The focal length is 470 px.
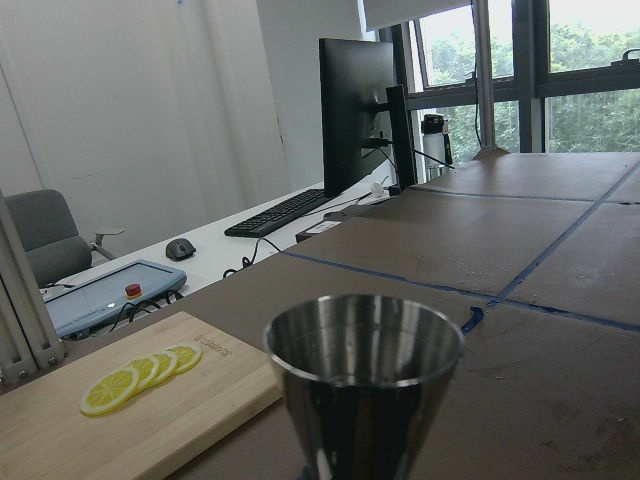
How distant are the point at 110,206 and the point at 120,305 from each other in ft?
5.83

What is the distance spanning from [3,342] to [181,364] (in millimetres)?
214

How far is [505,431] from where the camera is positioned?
35.4 centimetres

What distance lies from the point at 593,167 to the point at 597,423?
83.5 cm

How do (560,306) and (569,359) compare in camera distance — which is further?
(560,306)

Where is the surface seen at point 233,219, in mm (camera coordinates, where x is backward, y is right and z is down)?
(-1506, -282, -75)

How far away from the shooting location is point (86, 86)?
2.34 meters

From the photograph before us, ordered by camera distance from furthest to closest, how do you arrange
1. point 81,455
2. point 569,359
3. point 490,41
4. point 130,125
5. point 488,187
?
point 130,125
point 490,41
point 488,187
point 569,359
point 81,455

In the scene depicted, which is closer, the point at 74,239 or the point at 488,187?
the point at 488,187

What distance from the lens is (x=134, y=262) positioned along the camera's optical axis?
1136 mm

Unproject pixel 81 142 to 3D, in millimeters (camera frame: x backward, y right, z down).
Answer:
(-2355, -1212, -508)

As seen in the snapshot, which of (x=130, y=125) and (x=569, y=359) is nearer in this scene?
(x=569, y=359)

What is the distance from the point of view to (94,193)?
242.7 cm

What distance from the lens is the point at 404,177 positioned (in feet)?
3.85

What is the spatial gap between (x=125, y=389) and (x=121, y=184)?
2.31 meters

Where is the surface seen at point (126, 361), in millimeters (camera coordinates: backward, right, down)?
(-515, -215, 132)

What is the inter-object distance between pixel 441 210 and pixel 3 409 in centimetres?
74.7

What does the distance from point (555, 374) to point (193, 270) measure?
0.87 meters

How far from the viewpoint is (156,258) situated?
4.104 ft

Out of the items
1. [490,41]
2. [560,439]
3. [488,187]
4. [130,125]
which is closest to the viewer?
[560,439]

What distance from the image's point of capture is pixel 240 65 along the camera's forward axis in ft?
7.77

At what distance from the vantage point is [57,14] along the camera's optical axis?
2.21 meters

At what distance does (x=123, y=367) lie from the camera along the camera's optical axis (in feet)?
1.57
